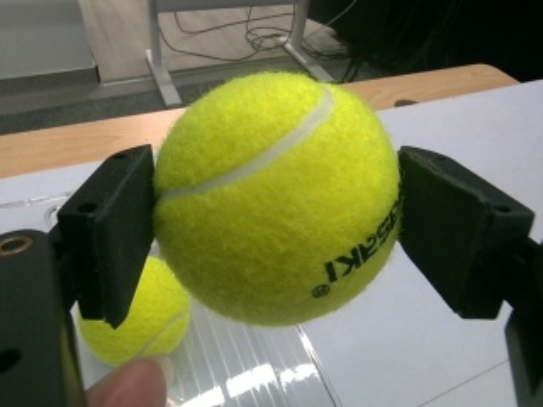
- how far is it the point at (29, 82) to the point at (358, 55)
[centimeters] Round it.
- 168 centimeters
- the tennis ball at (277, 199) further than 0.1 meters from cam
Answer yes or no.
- no
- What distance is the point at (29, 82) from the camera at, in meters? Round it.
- 1.59 meters
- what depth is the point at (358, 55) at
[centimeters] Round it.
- 209 centimeters
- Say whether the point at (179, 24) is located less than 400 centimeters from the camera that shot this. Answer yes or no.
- yes
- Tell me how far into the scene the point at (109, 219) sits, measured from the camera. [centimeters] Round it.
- 7 centimeters
